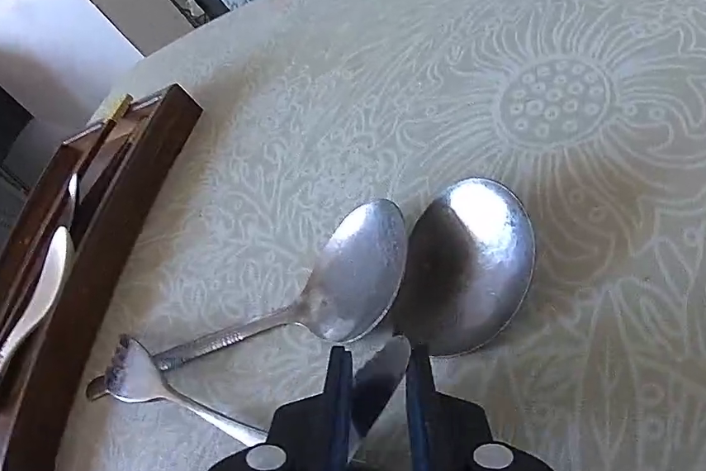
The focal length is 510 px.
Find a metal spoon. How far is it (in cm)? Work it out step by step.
Pixel: (472, 242)
Edges: (448, 355), (488, 179)
Size in pixels = √((488 - 448)² + (355 - 179)²) = 180 px
Actual size ≈ 5.0 cm
Depth = focal length · actual size / size in pixels = 510 · 5.0 / 180 = 14.2 cm
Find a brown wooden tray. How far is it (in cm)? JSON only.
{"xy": [133, 153], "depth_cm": 27.3}
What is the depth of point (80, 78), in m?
0.770
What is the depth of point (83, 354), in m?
0.231
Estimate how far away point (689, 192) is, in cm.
13.1
